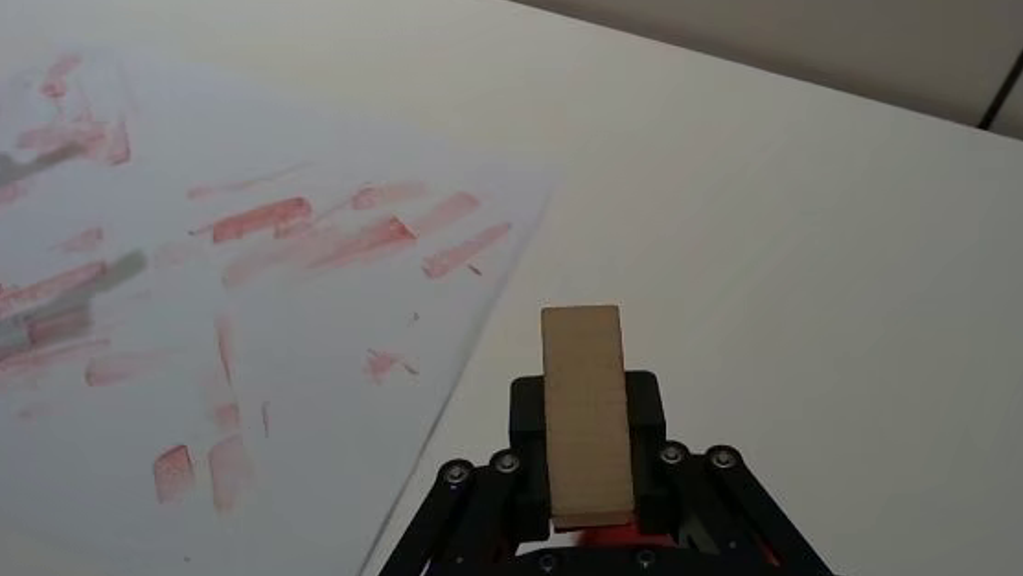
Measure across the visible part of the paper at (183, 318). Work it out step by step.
Real size: about 20.4 cm
Edges: (72, 547), (290, 99)
Size in pixels = sqrt((290 - 72)^2 + (547 - 99)^2) = 498 px
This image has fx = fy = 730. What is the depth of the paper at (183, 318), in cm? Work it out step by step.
Depth = focal length * real size / size in pixels = 730 * 20.4 / 498 = 29.9 cm
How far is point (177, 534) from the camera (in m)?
0.238
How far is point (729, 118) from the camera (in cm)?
33.5
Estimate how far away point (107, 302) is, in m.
0.295
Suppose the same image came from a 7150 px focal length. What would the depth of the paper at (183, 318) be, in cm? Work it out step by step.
Depth = focal length * real size / size in pixels = 7150 * 20.4 / 498 = 292.9 cm
